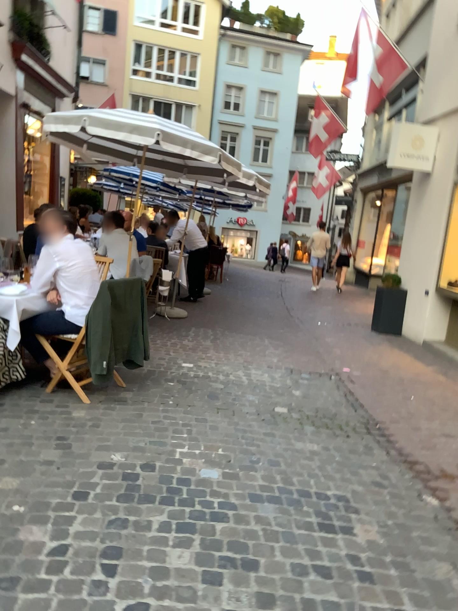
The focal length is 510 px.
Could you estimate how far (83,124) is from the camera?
14.3 feet

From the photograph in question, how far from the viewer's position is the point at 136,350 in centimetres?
403

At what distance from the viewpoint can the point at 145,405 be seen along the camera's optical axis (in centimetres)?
362

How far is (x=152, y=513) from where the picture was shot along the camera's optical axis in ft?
7.66

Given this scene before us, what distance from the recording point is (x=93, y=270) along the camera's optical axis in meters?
3.86

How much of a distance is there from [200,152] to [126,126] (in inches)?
26.4

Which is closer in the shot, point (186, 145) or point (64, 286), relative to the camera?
point (64, 286)

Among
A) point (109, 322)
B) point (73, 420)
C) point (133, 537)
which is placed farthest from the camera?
point (109, 322)

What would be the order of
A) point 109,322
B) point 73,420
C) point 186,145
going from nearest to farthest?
point 73,420 → point 109,322 → point 186,145

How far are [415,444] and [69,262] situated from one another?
2.82 m

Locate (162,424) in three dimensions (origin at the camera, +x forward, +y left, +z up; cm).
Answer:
(333, 43, -82)

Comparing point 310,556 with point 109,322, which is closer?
point 310,556

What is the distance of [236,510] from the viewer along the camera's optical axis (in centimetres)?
245

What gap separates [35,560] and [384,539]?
1.55 metres

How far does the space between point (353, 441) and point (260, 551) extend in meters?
1.57

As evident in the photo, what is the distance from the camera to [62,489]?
96.3 inches

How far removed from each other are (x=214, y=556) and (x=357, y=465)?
139 centimetres

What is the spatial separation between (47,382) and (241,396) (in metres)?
1.49

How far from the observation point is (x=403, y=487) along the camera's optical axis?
9.87ft

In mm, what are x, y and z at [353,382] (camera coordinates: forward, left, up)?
(4977, -1220, -811)

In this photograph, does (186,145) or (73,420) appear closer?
(73,420)

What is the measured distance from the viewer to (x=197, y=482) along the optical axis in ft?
8.73

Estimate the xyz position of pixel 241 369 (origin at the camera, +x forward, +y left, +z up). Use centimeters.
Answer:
(485, -12, -68)
